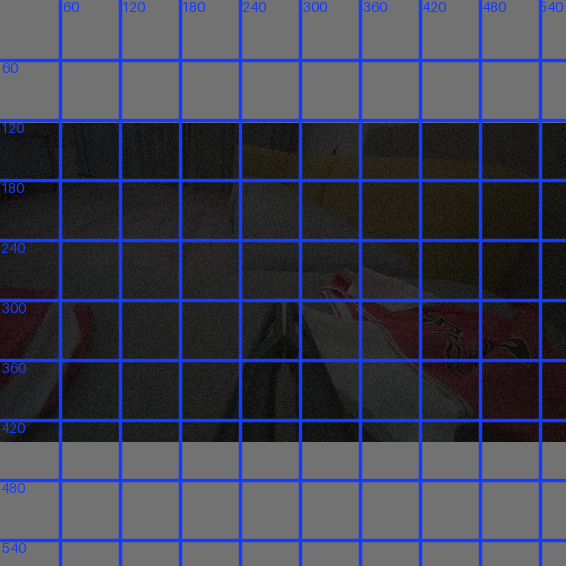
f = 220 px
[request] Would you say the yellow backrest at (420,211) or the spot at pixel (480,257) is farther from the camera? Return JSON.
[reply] {"estimate": "yellow backrest at (420,211)"}
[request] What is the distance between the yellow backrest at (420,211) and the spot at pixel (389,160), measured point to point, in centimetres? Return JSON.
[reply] {"estimate_cm": 42.3}
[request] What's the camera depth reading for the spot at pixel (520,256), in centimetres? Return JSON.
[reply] {"estimate_cm": 69.9}
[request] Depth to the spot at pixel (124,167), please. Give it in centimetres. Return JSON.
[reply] {"estimate_cm": 280.2}
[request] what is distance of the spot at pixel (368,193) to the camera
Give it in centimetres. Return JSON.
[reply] {"estimate_cm": 105.5}
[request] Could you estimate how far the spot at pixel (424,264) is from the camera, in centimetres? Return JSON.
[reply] {"estimate_cm": 72.6}
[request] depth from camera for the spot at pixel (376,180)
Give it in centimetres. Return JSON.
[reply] {"estimate_cm": 100.2}
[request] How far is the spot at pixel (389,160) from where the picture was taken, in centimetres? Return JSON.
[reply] {"estimate_cm": 100.3}
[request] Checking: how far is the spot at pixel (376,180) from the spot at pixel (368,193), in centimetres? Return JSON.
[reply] {"estimate_cm": 6.7}
